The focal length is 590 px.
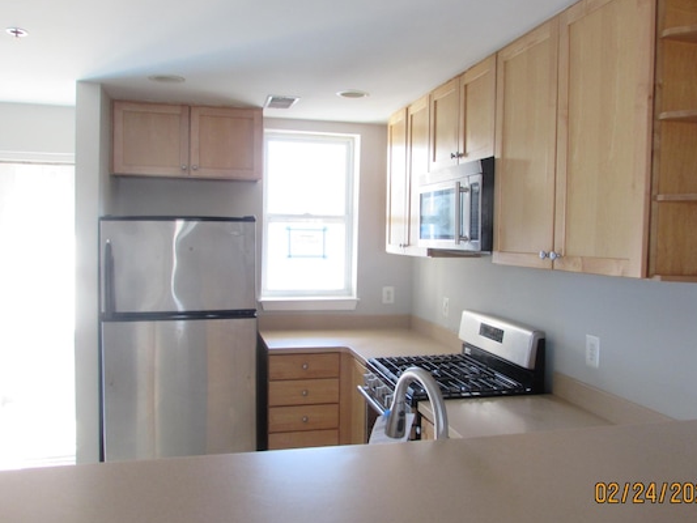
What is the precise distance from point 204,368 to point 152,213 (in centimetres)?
112

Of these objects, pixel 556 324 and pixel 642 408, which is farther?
pixel 556 324

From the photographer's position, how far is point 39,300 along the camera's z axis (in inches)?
153

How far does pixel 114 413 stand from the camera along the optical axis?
10.2 feet

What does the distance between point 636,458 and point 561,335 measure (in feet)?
5.11

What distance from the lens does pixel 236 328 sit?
10.7ft

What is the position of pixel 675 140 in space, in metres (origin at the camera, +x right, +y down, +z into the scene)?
(0.86, -0.32, 1.53)

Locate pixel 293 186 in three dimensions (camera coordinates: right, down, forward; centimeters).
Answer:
(-37, -51, 401)

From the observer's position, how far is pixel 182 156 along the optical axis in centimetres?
342

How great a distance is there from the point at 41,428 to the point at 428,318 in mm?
2730

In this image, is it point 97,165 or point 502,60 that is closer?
point 502,60

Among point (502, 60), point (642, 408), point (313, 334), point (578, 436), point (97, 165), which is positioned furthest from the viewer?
point (313, 334)

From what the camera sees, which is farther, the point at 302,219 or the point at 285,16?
the point at 302,219

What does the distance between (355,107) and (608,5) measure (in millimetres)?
1970

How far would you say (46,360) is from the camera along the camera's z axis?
3.94 metres

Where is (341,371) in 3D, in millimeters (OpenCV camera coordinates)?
(-37, 641, 3394)

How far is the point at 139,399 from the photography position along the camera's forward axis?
10.3 feet

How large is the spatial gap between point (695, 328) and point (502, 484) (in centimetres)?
125

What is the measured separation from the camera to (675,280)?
1498mm

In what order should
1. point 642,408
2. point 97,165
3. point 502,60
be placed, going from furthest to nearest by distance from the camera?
point 97,165 → point 502,60 → point 642,408

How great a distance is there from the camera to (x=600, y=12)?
5.64 ft

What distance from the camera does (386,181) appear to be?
4.05 meters

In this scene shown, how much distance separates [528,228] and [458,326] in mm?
1375
